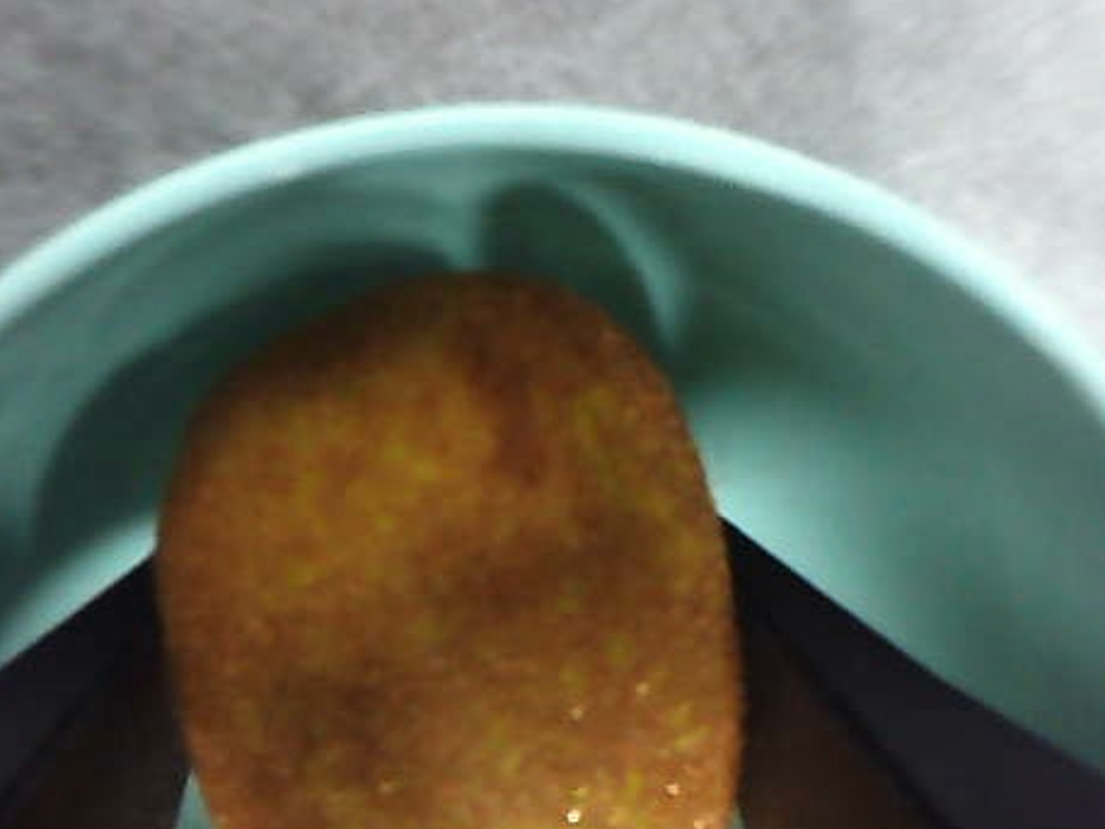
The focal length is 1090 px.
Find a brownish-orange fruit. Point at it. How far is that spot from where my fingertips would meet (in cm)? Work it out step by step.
Where the fingertips would meet: at (470, 550), depth ≈ 12.3 cm
Brownish-orange fruit: at (446, 593), depth ≈ 8.6 cm
Ahead = object depth - fingertip depth = 8.6 - 12.3 = -3.7 cm
Right of the fingertips ≈ -0.2 cm
Down from the fingertips ≈ -0.6 cm
Distance = √(ahead² + right² + down²) = √((-3.7)² + (-0.2)² + (-0.6)²) = 3.8 cm
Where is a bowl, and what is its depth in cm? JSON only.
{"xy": [907, 429], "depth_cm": 9.2}
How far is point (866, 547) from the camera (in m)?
0.097
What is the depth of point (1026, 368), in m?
0.090
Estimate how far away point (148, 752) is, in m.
0.098
